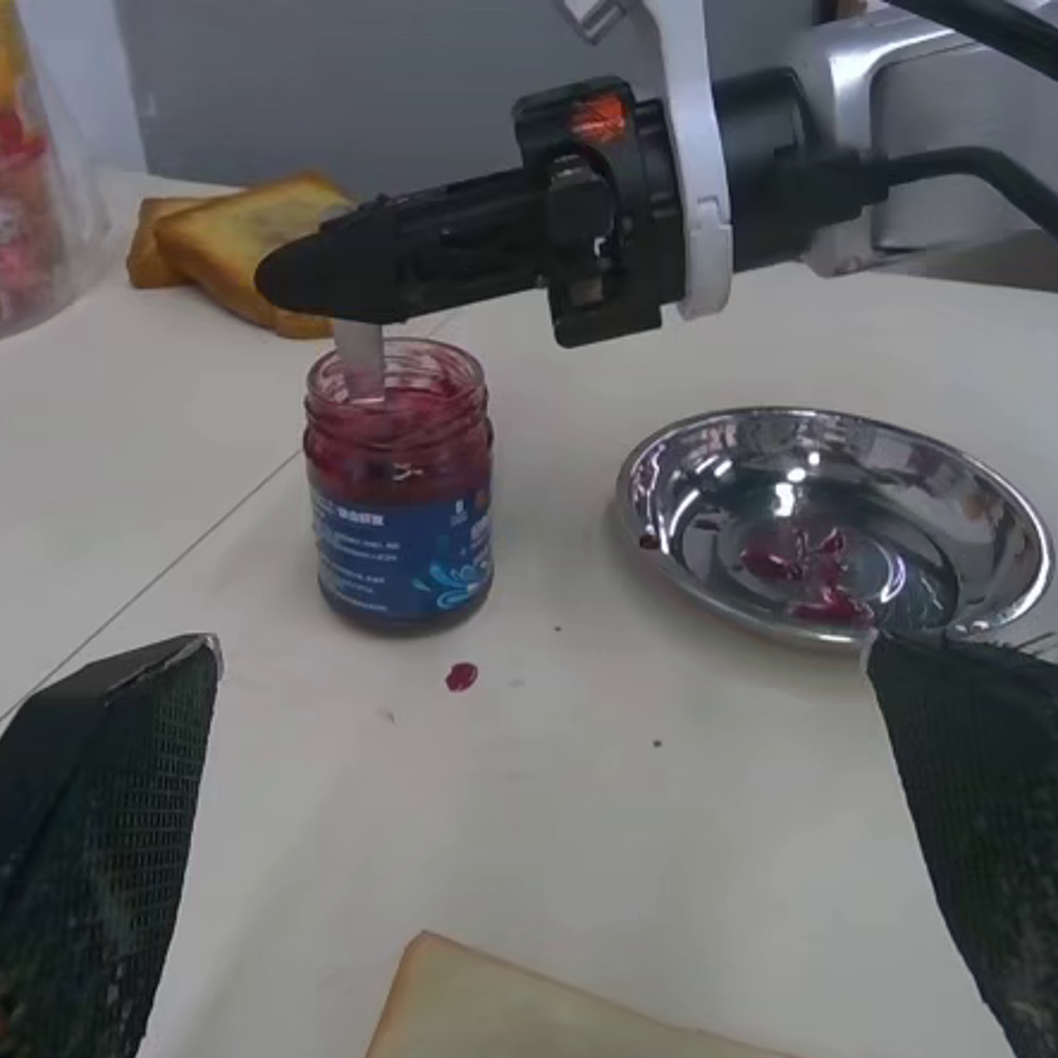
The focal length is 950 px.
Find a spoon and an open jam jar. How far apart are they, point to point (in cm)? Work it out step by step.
Spoon: pixel (357, 361), depth ≈ 26.7 cm
Open jam jar: pixel (397, 483), depth ≈ 26.8 cm
Offset across the image ≈ 3.6 cm
Depth offset = 26.8 − 26.7 = 0.1 cm
Straight-line distance = √(offset across the image² + depth offset²) = √(3.6² + 0.1²) = 3.6 cm
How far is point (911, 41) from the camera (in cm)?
20.5
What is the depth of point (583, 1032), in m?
0.191
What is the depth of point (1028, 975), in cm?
7.4
